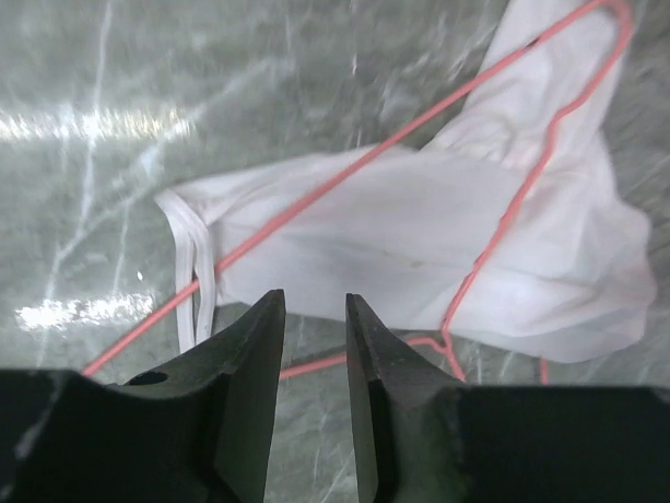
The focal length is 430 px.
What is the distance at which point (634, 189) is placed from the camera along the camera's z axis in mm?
300

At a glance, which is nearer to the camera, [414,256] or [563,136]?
[414,256]

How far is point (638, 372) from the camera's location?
13.10 inches

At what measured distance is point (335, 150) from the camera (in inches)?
9.49

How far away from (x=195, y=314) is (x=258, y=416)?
0.153 meters

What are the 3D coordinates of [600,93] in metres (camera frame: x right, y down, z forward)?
(0.165, -0.098, 0.265)

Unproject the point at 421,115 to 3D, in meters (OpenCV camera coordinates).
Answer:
(0.050, -0.080, 0.250)

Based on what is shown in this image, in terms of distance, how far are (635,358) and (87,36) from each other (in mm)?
417

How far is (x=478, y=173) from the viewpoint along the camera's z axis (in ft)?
0.767

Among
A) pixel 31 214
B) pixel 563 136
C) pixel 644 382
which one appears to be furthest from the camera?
pixel 644 382

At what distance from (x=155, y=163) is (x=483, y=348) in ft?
0.770

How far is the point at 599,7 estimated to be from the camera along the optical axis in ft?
0.876

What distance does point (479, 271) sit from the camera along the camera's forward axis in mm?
250

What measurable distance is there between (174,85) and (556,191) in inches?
8.69

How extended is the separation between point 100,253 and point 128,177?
4.2 cm

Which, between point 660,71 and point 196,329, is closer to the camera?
point 196,329

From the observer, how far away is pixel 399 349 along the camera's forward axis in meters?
0.094

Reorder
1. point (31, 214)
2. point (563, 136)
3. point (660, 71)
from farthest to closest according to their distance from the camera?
point (660, 71)
point (563, 136)
point (31, 214)

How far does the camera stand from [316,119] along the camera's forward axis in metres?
0.235

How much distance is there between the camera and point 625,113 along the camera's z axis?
0.287 meters

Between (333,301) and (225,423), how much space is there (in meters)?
0.183

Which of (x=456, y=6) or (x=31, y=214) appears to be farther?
(x=456, y=6)

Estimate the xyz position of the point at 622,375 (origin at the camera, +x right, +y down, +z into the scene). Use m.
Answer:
(0.222, 0.096, 0.329)
